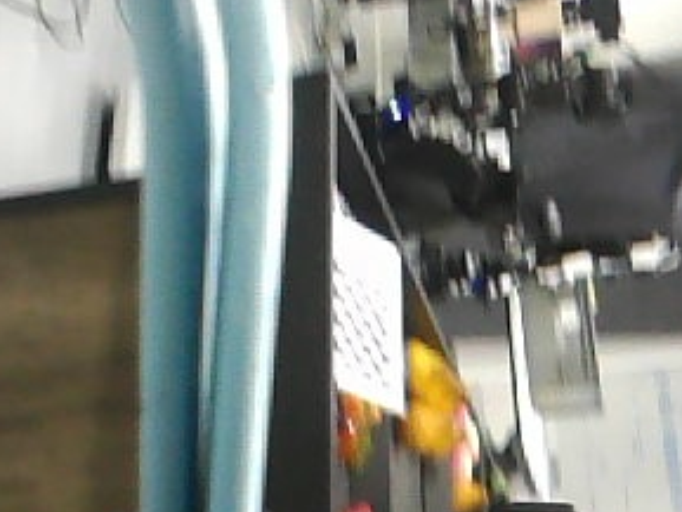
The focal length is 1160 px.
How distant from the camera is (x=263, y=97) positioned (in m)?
0.083

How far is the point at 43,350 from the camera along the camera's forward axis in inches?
41.59

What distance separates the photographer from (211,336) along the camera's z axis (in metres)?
0.084

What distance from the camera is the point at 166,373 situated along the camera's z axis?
8.5 cm

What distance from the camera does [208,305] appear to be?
8.4 cm

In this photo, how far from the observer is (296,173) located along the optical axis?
971 millimetres

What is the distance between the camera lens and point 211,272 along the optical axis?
83 mm

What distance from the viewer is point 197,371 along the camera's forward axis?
85 millimetres

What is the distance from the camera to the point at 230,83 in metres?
0.082
